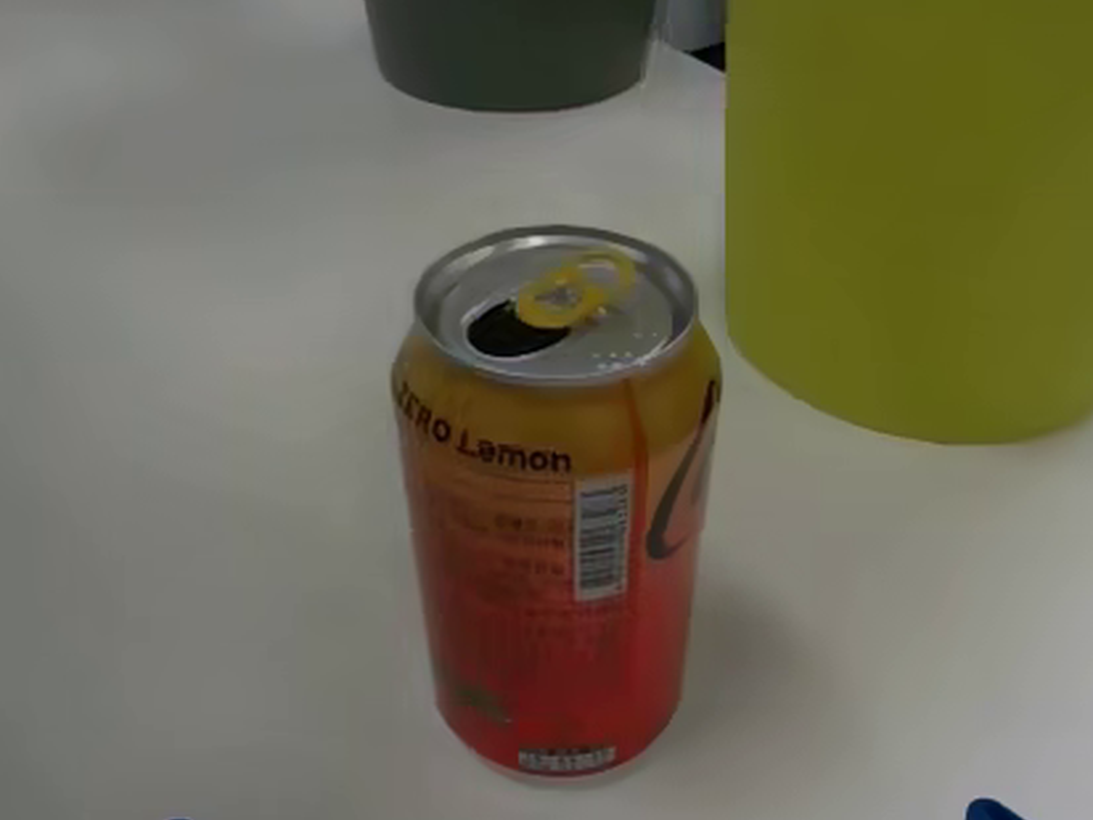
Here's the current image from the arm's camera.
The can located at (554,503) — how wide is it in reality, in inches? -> 2.4
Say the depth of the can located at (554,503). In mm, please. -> 195
